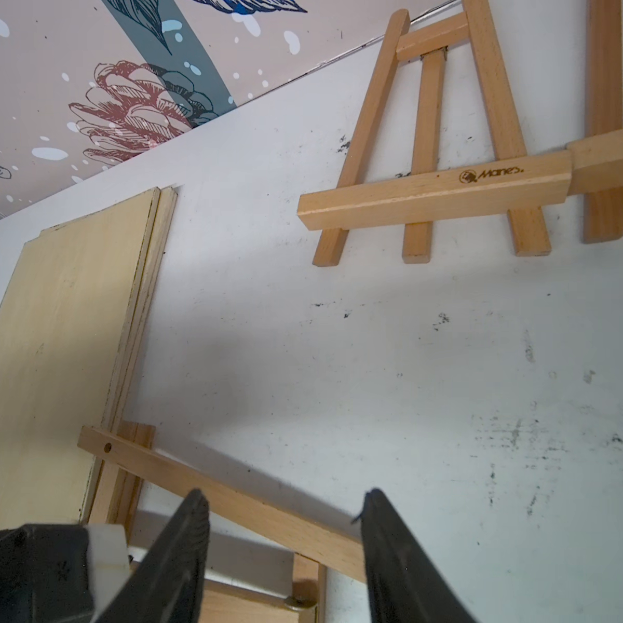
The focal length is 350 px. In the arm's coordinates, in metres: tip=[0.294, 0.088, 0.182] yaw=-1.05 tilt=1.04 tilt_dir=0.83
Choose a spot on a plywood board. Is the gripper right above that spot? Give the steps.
Plywood board: at (11, 476)
Spot straight below the gripper: (403, 513)
Error right in the picture ≈ -0.407 m
Error up in the picture ≈ 0.028 m
Picture right, in the arm's axes = (cos(yaw), sin(yaw)) = (cos(-1.05), sin(-1.05)) = (0.498, -0.867)
Picture up, in the arm's axes = (-sin(yaw), cos(yaw)) = (0.867, 0.498)
Move = error right * picture right + error up * picture up = -0.407 * (0.498, -0.867) + 0.028 * (0.867, 0.498) = (-0.178, 0.367) m
New position = tip + move = (0.294, 0.088) + (-0.178, 0.367) = (0.116, 0.455) m
Distance to move = sqrt((-0.178)^2 + 0.367^2) = 0.408 m
Lined up (within 0.02 m)? 0.408 >= 0.02, so no
